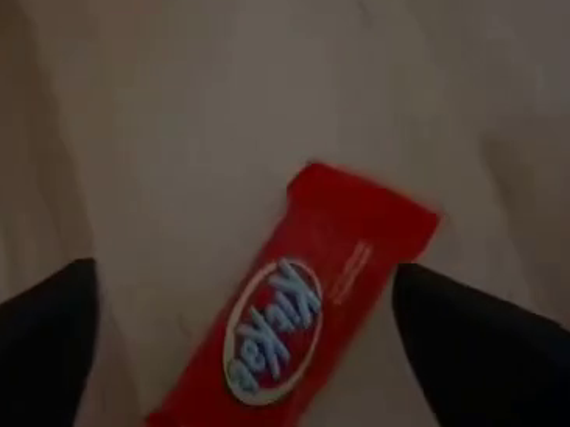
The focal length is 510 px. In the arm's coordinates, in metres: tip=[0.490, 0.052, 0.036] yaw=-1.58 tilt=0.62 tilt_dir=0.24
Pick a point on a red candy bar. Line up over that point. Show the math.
Red candy bar: pixel (355, 228)
Spot straight below the gripper: (268, 292)
Gap right in the image ≈ 0.022 m
Gap up in the image ≈ 0.016 m
Image right, in the arm's axes = (cos(yaw), sin(yaw)) = (cos(-1.58), sin(-1.58)) = (-0.009, -1.000)
Image up, in the arm's axes = (-sin(yaw), cos(yaw)) = (1.000, -0.009)
Move = gap right × image right + gap up × image up = 0.022 × (-0.009, -1.000) + 0.016 × (1.000, -0.009) = (0.016, -0.022) m
New position = tip + move = (0.490, 0.052) + (0.016, -0.022) = (0.506, 0.030) m
Distance to move = √(0.016² + (-0.022)²) = 0.027 m
Lined up to begin with (within 0.02 m)? 0.027 ≥ 0.02, so no
